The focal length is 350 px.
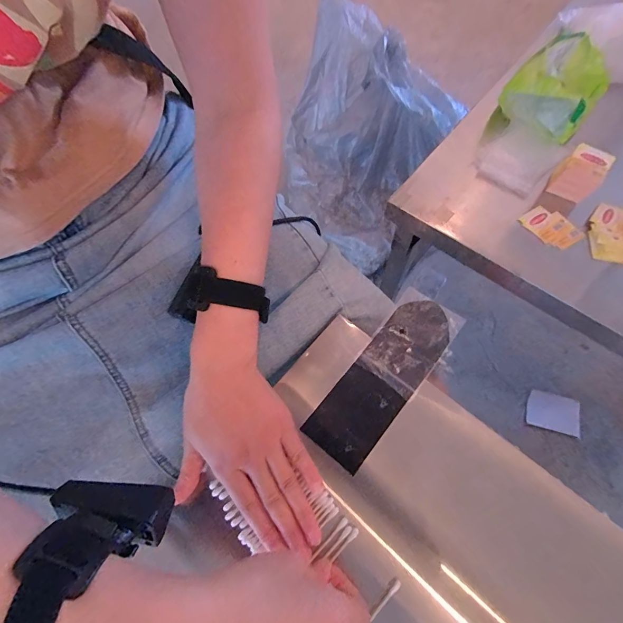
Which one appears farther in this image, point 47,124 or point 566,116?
point 566,116

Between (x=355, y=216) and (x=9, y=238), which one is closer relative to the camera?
(x=9, y=238)

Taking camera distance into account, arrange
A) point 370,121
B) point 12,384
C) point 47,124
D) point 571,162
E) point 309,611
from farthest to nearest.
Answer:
point 370,121 > point 571,162 > point 12,384 > point 47,124 > point 309,611

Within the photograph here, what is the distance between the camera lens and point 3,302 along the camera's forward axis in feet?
0.968

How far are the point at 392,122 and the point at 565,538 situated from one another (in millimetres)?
856

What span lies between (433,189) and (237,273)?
29.8cm

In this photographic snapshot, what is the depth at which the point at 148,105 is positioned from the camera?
32.2 cm

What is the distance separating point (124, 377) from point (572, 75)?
2.167 ft

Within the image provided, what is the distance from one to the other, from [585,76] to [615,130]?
0.111 meters

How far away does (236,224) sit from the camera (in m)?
0.274

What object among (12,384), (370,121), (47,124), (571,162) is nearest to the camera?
(47,124)

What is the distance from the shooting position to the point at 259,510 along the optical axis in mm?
284

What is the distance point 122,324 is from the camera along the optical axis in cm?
33.0

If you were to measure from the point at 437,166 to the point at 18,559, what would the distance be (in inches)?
20.84

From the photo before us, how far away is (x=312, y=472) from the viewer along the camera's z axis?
29.4cm

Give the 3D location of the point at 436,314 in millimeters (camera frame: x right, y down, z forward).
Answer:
(127, 3, 356)

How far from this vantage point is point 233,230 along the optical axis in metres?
0.275

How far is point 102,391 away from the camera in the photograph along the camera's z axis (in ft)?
1.085

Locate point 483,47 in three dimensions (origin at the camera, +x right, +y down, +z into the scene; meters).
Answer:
(0.785, -1.204, 1.602)

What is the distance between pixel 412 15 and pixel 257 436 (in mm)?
2098

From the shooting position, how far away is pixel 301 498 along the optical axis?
11.35 inches

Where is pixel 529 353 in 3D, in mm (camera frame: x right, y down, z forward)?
(533, 103, 859)

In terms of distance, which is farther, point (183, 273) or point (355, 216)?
point (355, 216)
